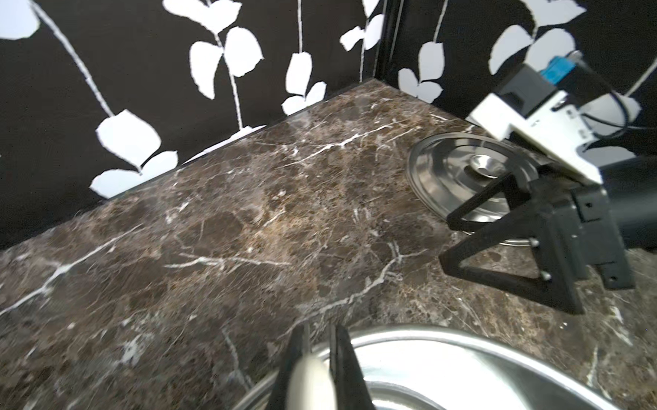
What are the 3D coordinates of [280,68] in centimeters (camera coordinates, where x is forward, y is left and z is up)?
(52.7, 10.4, 27.8)

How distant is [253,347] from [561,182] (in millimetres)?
308

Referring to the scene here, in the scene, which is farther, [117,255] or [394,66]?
[394,66]

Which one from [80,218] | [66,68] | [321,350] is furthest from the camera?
[80,218]

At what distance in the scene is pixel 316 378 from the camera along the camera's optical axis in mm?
68

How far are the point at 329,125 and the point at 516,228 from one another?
447mm

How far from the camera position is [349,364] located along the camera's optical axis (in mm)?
74

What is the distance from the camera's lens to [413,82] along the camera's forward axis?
72.0cm

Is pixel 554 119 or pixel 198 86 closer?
pixel 554 119

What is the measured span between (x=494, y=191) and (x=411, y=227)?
0.478 feet

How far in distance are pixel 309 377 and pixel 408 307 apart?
0.28m

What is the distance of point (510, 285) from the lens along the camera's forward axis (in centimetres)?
17.6

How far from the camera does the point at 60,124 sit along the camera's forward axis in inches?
13.07

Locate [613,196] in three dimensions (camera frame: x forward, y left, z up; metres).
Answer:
(0.165, -0.182, 0.005)

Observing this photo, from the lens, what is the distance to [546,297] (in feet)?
0.54

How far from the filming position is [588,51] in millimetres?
457

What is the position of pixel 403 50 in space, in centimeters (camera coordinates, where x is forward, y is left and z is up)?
(69.9, -21.1, 41.3)

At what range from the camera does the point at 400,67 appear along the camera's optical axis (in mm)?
726

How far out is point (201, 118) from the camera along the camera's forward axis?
467 mm

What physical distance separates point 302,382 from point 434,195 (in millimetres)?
408

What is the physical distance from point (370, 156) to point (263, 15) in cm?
31.5

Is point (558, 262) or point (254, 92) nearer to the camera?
point (558, 262)

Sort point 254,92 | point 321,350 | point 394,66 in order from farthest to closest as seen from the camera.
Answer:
1. point 394,66
2. point 254,92
3. point 321,350
